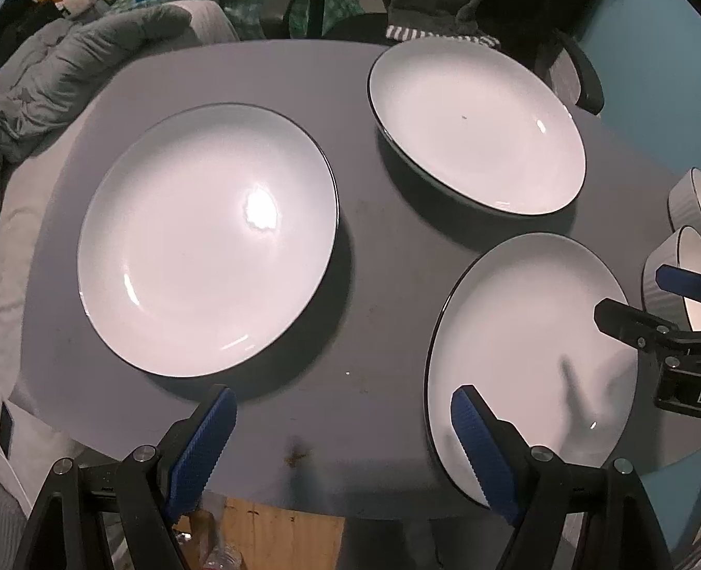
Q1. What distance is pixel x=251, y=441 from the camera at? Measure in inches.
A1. 6.5

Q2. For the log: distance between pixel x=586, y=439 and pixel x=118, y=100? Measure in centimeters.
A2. 47.3

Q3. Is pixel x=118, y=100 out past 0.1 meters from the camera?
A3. yes

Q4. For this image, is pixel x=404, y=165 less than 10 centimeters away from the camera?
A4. no

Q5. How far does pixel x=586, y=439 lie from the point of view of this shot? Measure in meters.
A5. 0.149

